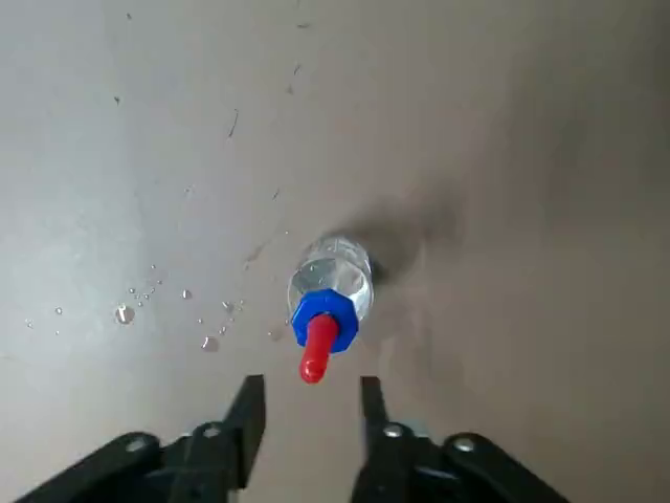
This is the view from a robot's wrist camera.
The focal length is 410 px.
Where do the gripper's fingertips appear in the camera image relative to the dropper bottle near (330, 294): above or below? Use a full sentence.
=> The gripper's fingertips appear below the dropper bottle near (330, 294) in the camera image.
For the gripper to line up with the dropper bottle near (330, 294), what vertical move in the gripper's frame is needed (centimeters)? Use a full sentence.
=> From the hand camera's perspective, the dropper bottle near (330, 294) is offset from the gripper centerline by 2.5 centimeters up.
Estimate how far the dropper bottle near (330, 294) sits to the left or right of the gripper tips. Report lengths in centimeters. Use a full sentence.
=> The side-to-side move that centers the gripper on the dropper bottle near (330, 294) is 0.5 centimeters to the right.
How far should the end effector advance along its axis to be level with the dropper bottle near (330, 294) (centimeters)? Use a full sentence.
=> Projected onto the approach axis, the distance from the fingertips to the dropper bottle near (330, 294) comes to 6.5 centimeters.
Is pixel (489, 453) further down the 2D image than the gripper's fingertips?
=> Yes.
